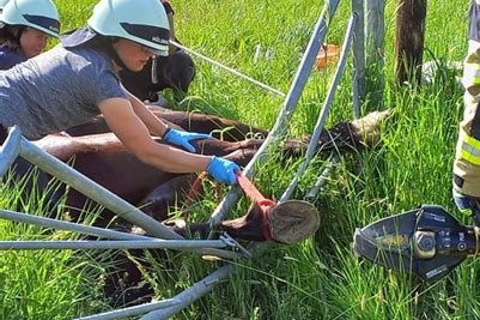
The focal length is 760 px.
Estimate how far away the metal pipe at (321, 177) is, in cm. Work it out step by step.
Endpoints: (338, 156), (308, 200)
Real size ≈ 23.8 cm
Size in the image = √((338 − 308)² + (200 − 156)²) = 53 px
Depth = focal length × real size / size in the image = 760 × 23.8 / 53 = 341.3 cm
